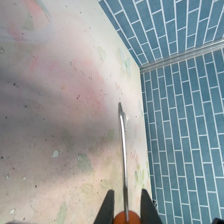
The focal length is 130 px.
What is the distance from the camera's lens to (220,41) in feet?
1.911

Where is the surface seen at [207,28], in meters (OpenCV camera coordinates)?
(0.418, -0.337, 0.531)

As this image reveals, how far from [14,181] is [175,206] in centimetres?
72.7

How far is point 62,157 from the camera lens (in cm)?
20.9

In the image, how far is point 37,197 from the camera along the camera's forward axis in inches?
6.56

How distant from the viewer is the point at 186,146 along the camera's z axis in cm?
60.5

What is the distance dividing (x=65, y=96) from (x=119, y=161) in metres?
0.235

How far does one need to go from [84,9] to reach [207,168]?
29.45 inches

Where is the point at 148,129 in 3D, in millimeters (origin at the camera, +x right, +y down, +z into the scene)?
(219, 99, 729)

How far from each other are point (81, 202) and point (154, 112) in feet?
1.990

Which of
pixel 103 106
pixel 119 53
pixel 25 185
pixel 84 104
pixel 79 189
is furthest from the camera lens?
pixel 119 53

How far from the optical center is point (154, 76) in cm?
76.3

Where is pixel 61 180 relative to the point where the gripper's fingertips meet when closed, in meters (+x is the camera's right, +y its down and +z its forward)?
(-0.088, 0.042, 0.110)

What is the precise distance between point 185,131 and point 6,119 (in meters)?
0.693

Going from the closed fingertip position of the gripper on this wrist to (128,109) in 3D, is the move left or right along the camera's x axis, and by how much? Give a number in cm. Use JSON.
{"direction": "right", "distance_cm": 5.5}

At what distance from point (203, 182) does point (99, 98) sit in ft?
2.056

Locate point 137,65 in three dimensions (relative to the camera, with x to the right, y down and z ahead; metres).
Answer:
(0.148, -0.242, 0.713)

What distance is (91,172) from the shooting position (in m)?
0.257

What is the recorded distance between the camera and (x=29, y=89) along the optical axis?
7.38 inches

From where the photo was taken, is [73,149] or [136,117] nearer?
[73,149]

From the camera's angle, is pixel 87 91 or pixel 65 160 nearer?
pixel 65 160

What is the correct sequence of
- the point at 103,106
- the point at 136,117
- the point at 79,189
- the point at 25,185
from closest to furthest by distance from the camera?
the point at 25,185 < the point at 79,189 < the point at 103,106 < the point at 136,117

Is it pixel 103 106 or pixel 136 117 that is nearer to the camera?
pixel 103 106

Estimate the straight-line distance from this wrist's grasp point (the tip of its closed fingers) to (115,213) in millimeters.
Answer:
284

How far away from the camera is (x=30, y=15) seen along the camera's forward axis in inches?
8.33

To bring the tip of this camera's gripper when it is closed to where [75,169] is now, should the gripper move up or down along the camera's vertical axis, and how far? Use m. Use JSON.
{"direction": "down", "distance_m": 0.038}

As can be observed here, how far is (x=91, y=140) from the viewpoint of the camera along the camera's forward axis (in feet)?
0.903
